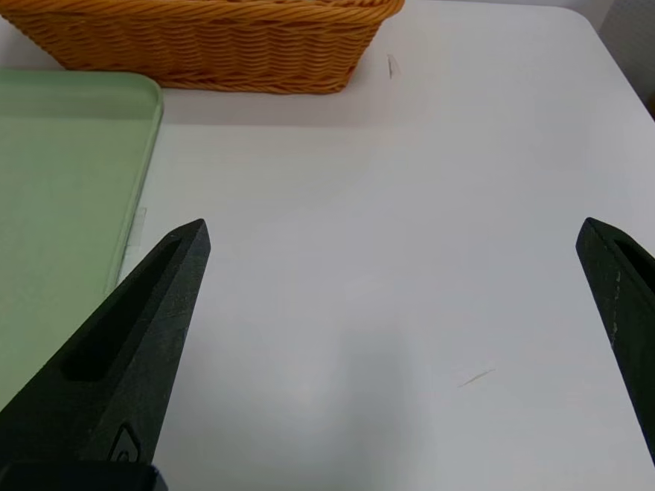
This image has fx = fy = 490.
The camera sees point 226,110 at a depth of 38.5 cm.
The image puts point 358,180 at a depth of 34.5 cm.
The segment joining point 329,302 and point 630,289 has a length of 19.3 cm.
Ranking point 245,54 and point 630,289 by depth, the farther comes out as point 245,54.
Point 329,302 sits 28.0 cm from the camera.
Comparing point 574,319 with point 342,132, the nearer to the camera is point 574,319.
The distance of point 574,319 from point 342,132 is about 21.1 cm.
